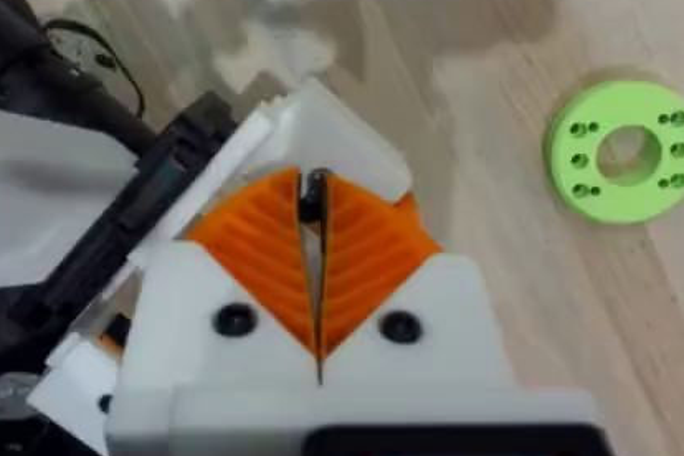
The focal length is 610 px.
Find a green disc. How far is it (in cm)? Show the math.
Location: (622, 197)
Opposite edges: (625, 81), (625, 222)
Apparent span = 222 - 81 = 141 px
Real span ≈ 8.7 cm
Distance from the camera = focal length · real span / apparent span = 610 · 8.7 / 141 = 37.6 cm
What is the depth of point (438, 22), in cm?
37.4
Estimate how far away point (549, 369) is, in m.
0.42
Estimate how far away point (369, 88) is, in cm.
38.7
